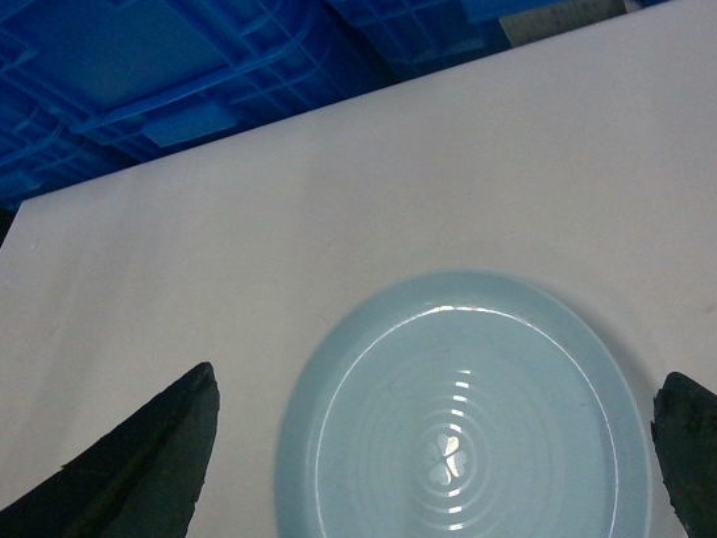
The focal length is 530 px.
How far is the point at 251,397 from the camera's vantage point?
0.34 meters

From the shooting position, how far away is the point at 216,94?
0.45 m

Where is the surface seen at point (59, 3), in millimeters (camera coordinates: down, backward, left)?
(-187, -381, 209)

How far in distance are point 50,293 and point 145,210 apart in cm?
13.8

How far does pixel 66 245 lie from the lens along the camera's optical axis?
0.56 metres

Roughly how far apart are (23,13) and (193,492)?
0.43 metres

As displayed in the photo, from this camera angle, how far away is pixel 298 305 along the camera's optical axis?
1.150ft

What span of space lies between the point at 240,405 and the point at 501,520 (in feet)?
0.58

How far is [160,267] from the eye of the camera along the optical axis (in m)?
0.46

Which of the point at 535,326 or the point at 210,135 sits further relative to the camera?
the point at 210,135

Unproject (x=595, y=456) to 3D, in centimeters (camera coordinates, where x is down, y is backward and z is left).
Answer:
(8.0, -21.9, -10.0)

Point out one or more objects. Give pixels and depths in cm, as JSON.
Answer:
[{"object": "blue tray", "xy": [464, 431], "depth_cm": 25.3}]

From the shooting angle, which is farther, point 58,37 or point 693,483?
point 58,37

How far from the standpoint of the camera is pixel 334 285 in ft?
1.12

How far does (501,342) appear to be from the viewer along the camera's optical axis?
0.858ft

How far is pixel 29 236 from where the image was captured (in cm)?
62.4

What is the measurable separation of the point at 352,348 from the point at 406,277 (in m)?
0.05

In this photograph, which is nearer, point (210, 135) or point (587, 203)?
point (587, 203)
